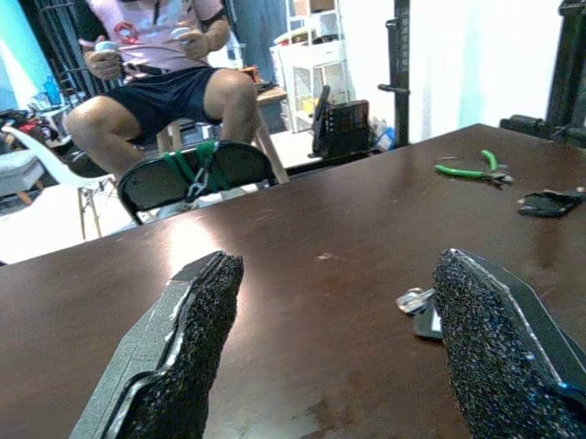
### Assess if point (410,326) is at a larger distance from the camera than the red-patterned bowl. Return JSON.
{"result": null}

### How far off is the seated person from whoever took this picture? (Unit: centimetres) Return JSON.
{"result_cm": 124.5}

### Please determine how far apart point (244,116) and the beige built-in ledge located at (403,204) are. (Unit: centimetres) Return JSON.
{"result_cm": null}

